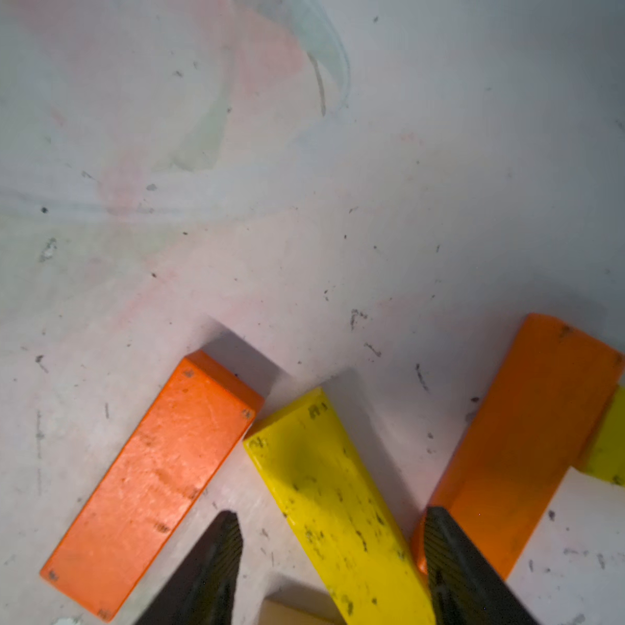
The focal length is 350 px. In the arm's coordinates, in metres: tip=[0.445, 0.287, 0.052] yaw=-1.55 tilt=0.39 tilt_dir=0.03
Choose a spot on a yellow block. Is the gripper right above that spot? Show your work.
Yellow block: pixel (331, 476)
Going straight down, the gripper lands at: (324, 482)
Offset right in the image ≈ 0.003 m
Offset up in the image ≈ 0.002 m
Image right, in the arm's axes = (cos(yaw), sin(yaw)) = (cos(-1.55), sin(-1.55)) = (0.021, -1.000)
Image up, in the arm's axes = (-sin(yaw), cos(yaw)) = (1.000, 0.021)
Move = offset right * image right + offset up * image up = 0.003 * (0.021, -1.000) + 0.002 * (1.000, 0.021) = (0.002, -0.003) m
Goal = tip + move = (0.445, 0.287) + (0.002, -0.003) = (0.447, 0.284) m
Distance to move = sqrt(0.002^2 + (-0.003)^2) = 0.004 m
Lined up (within 0.02 m)? 0.004 < 0.02, so yes
